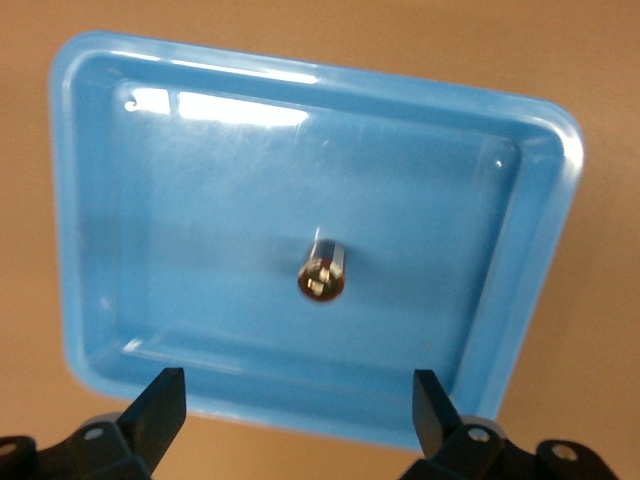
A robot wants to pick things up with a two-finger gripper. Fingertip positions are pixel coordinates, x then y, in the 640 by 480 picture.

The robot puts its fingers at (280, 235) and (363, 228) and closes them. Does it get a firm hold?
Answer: No

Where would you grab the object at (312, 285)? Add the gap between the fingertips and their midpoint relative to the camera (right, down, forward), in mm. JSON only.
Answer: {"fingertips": [[285, 261], [360, 273]], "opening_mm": 52, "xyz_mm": [0, 16, 268]}

